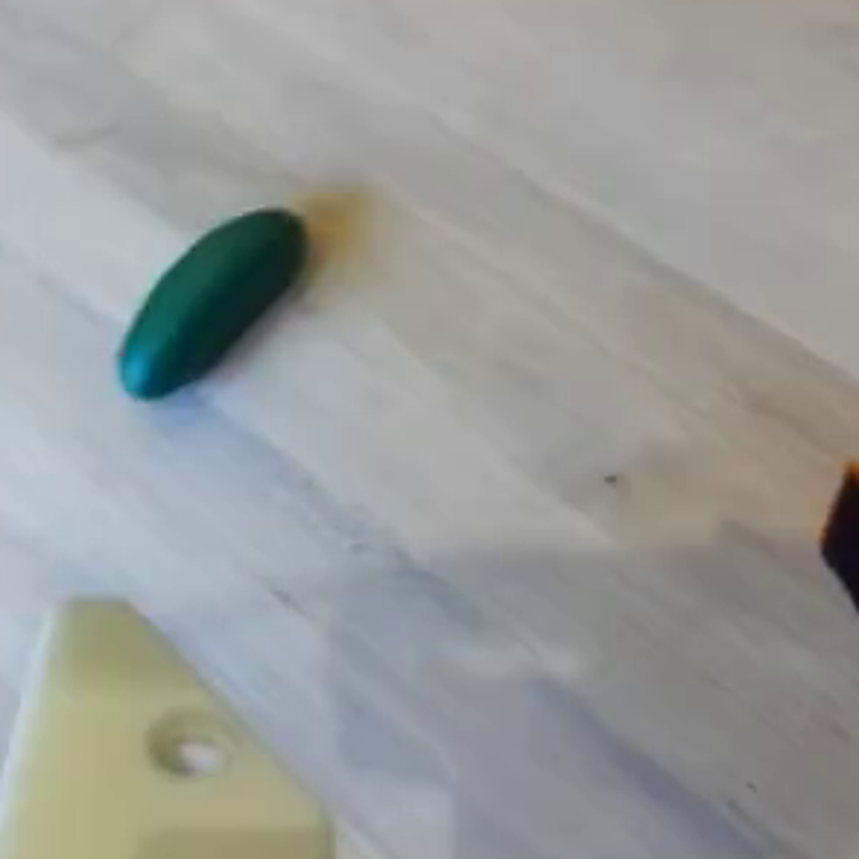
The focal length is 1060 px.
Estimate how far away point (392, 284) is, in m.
0.413
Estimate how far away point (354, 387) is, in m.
0.408
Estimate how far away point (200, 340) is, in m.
0.408
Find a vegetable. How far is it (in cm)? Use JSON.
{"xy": [211, 299], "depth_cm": 40.4}
